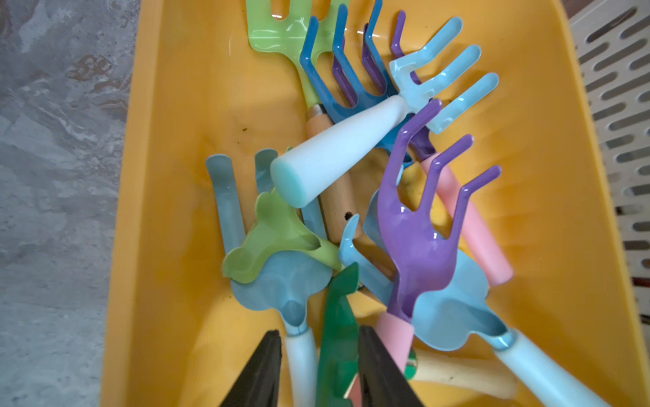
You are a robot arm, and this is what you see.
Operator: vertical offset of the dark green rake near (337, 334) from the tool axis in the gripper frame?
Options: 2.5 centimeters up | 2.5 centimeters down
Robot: 2.5 centimeters down
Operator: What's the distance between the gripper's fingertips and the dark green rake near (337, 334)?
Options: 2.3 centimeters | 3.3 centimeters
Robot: 3.3 centimeters
